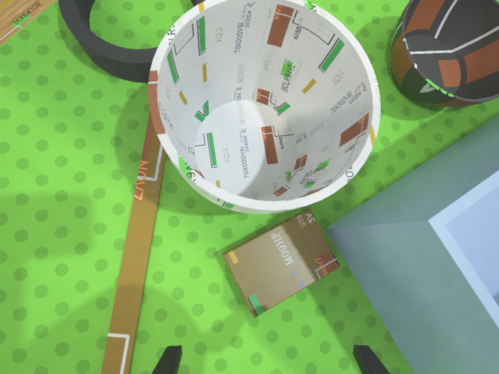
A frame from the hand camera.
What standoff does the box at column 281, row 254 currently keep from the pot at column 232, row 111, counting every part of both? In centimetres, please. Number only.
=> 1.3
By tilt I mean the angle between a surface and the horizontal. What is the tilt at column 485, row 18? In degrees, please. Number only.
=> 73
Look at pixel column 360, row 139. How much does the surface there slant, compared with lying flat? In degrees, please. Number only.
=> 90
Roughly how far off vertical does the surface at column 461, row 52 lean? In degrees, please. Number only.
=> 31
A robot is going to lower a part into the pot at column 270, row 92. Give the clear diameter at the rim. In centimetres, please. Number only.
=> 9.3
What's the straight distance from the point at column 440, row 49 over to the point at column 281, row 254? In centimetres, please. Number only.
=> 20.6
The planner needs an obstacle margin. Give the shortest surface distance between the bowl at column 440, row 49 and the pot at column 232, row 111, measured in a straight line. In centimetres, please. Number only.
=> 6.3
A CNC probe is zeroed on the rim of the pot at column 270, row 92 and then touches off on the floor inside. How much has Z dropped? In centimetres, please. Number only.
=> 8.1
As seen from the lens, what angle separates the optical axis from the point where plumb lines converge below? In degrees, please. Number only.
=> 12
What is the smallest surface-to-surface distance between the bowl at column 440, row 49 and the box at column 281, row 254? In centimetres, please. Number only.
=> 10.8
